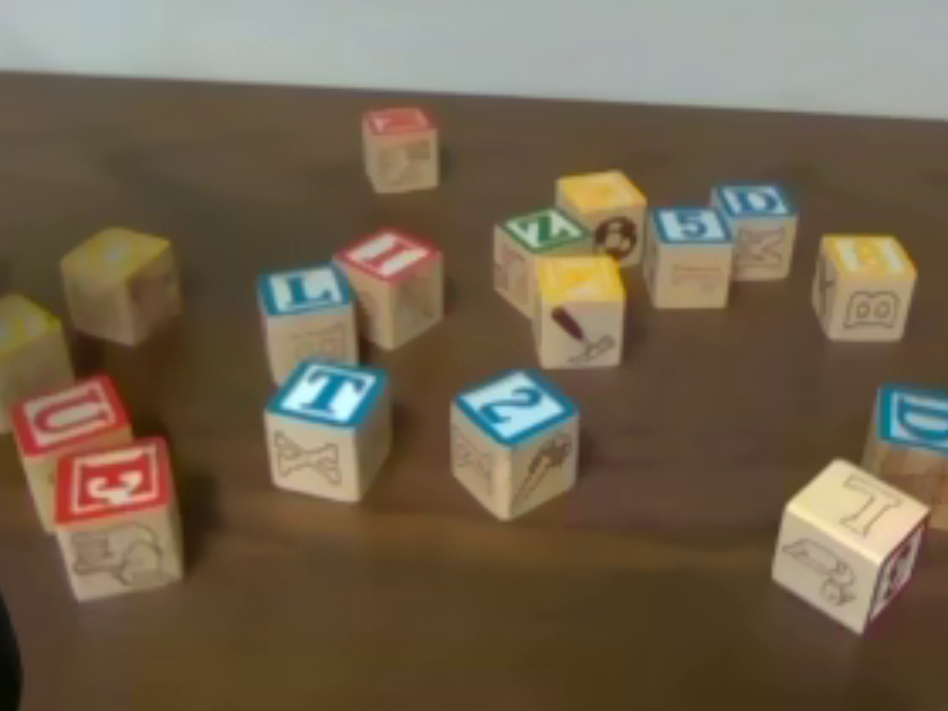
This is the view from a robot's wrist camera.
1. From the camera's view, which side of the red-lettered cube at pixel (66, 424) should I push, left or right, to slide it toward the cow cube at pixel (330, 414)?
1. left
2. right
1
2. From the camera's view, to catch the cow cube at pixel (330, 414) before it topples sideways into the red-lettered cube at pixel (66, 424), put the support on its left or right side?
1. right
2. left
2
